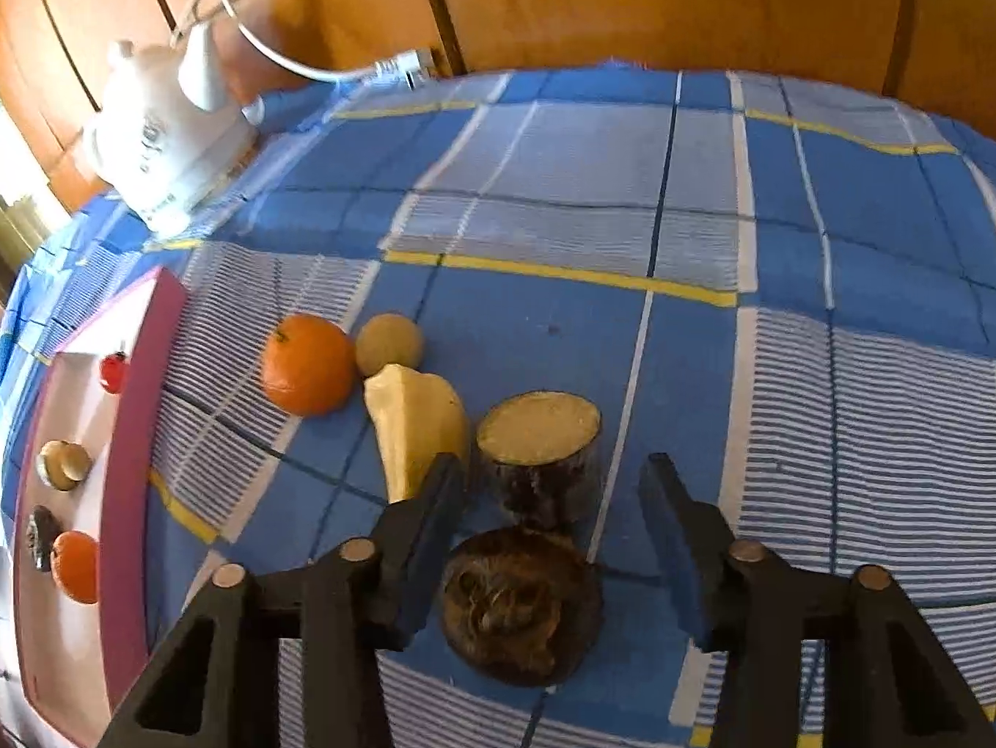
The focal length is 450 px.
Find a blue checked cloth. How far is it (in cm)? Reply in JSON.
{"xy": [876, 331], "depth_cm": 15.0}
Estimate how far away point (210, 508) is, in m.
0.14
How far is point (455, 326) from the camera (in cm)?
18.3
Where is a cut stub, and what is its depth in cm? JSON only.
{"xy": [537, 440], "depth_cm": 11.7}
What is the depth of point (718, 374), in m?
0.15
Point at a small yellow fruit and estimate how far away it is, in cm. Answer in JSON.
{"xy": [391, 338], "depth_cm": 16.2}
